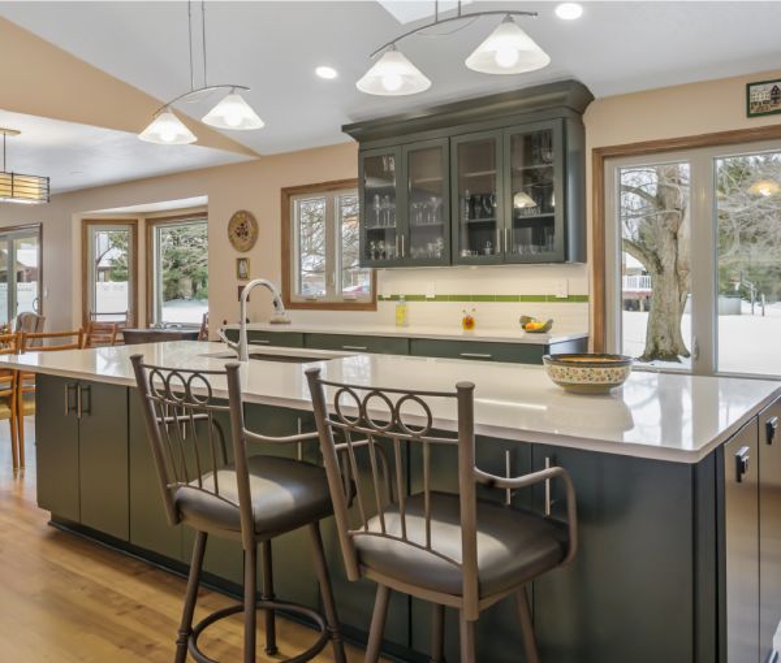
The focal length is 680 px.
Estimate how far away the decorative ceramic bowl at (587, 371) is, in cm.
199.8
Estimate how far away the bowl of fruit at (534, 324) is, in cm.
428.9
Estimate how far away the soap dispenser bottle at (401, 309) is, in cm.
536.3
